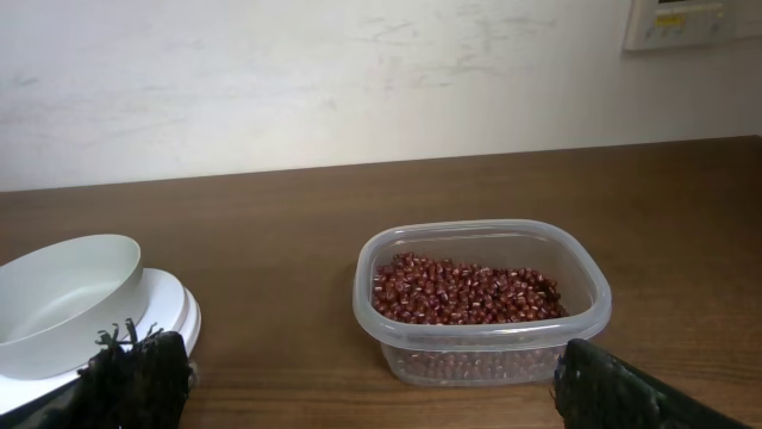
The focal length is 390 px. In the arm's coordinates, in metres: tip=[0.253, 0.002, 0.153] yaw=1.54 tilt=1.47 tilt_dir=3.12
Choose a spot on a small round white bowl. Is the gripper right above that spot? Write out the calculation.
Small round white bowl: pixel (69, 291)
Spot straight below the gripper: below the image
Offset right in the image ~ -0.276 m
Offset up in the image ~ 0.181 m
Image right, in the arm's axes = (cos(yaw), sin(yaw)) = (cos(1.54), sin(1.54)) = (0.031, 1.000)
Image up, in the arm's axes = (-sin(yaw), cos(yaw)) = (-1.000, 0.031)
Move = offset right * image right + offset up * image up = -0.276 * (0.031, 1.000) + 0.181 * (-1.000, 0.031) = (-0.190, -0.270) m
Target = tip + move = (0.253, 0.002) + (-0.190, -0.270) = (0.063, -0.268) m
Distance to move = sqrt((-0.190)**2 + (-0.270)**2) = 0.330 m
Lined up (within 0.02 m)? 0.330 >= 0.02, so no
